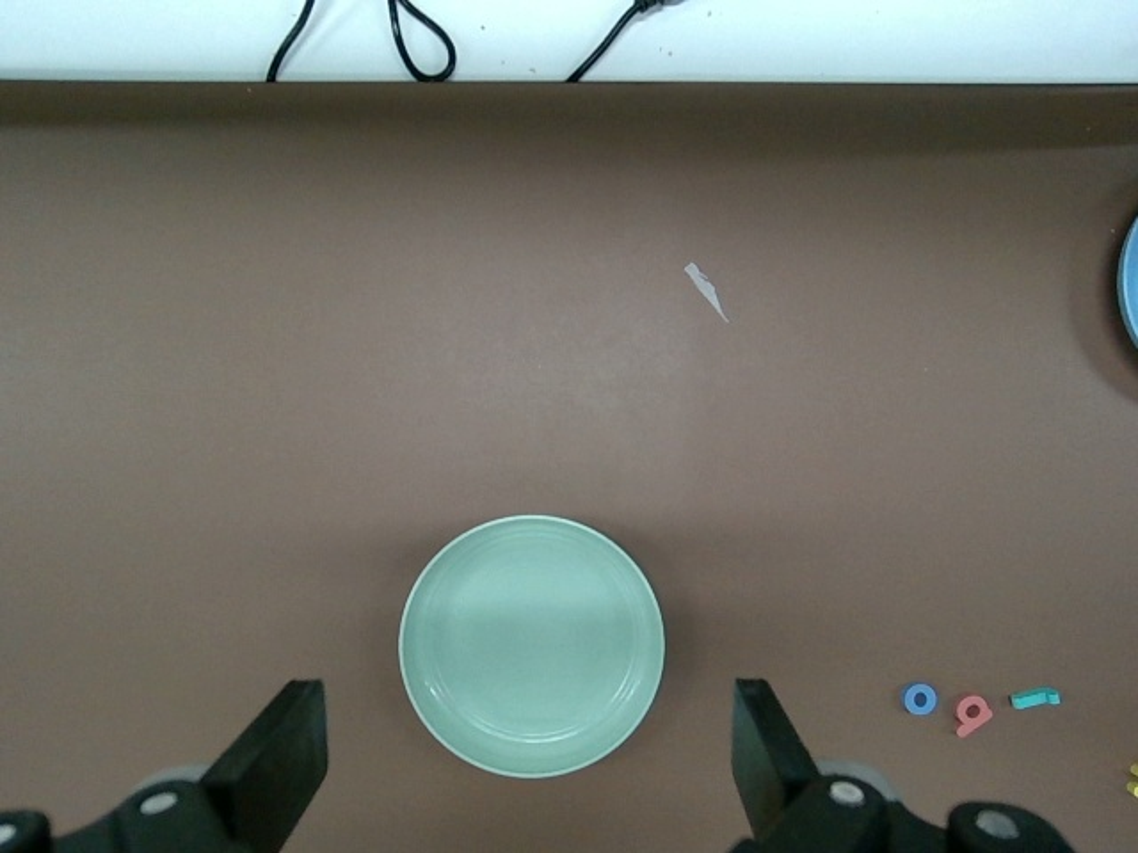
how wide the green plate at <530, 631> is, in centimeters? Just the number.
19.9

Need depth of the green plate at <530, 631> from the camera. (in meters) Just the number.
0.538

